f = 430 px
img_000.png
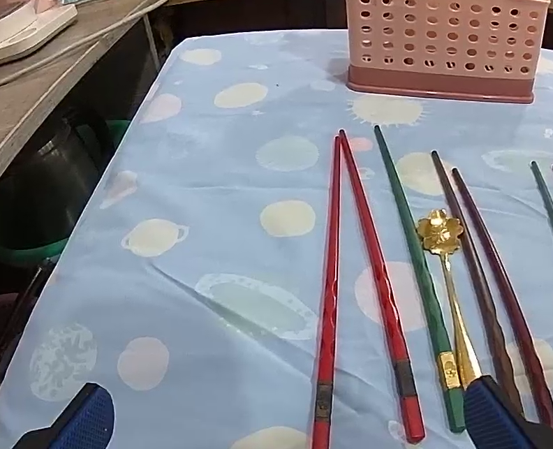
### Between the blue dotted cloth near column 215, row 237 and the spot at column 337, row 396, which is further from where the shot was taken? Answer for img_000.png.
blue dotted cloth near column 215, row 237

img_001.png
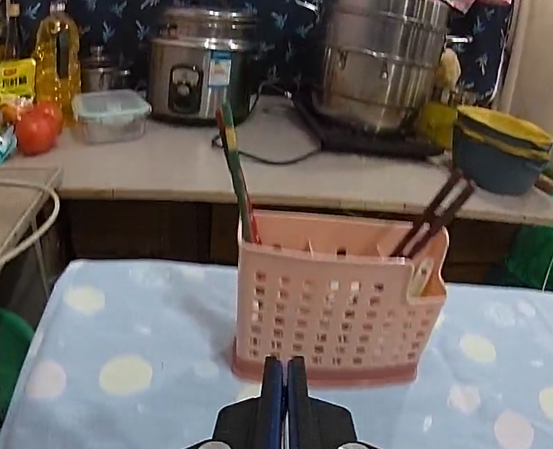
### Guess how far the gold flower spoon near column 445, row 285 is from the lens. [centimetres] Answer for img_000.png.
22.5

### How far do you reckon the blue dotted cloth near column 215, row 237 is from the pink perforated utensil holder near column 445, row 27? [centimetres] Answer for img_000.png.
26.5

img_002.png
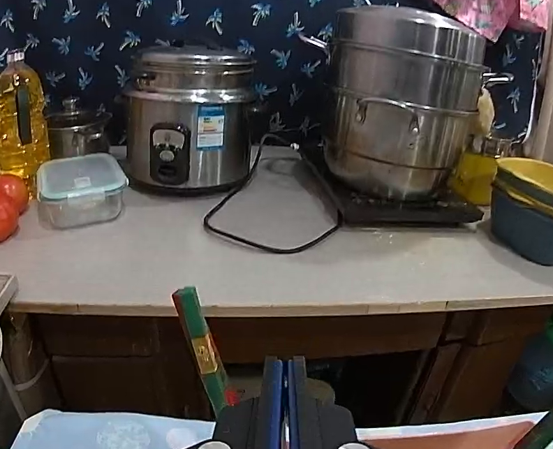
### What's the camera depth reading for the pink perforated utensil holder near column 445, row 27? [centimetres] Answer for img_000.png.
32.7

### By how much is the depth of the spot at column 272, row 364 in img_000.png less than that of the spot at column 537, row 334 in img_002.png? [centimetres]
62.5

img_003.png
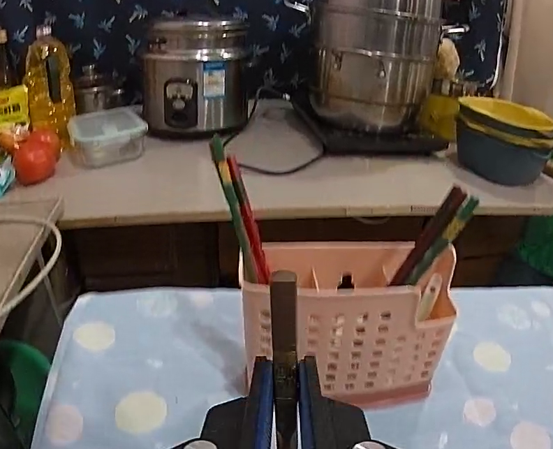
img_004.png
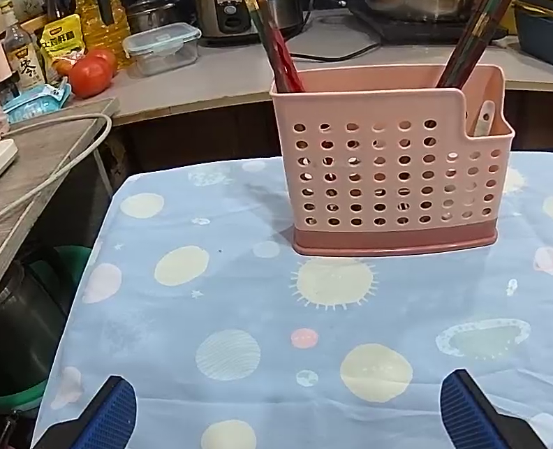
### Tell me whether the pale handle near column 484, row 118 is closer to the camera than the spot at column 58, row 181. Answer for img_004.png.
Yes

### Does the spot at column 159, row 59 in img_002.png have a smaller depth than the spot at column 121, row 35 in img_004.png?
Yes

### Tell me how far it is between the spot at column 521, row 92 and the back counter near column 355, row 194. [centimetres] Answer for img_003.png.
79.5

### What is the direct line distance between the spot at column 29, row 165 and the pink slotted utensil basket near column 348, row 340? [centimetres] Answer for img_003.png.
66.6

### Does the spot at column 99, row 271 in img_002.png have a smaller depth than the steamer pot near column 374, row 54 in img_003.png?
Yes

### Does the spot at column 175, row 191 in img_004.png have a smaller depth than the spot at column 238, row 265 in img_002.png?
Yes

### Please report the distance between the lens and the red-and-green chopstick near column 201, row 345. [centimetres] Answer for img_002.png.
18.1

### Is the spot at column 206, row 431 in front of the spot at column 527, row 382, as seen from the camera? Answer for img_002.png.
Yes

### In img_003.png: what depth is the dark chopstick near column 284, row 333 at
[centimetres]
11.2

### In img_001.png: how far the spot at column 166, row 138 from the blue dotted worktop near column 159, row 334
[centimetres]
52.7

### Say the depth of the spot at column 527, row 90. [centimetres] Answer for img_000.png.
35.3

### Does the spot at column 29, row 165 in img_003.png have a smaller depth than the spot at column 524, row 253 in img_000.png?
No

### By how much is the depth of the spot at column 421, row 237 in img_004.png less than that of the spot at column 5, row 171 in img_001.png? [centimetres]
23.7

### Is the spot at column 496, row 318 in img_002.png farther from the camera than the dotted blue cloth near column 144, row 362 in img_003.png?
Yes

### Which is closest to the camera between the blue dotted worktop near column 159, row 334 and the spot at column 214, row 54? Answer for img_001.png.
blue dotted worktop near column 159, row 334

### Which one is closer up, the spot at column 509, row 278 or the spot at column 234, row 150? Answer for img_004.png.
spot at column 509, row 278

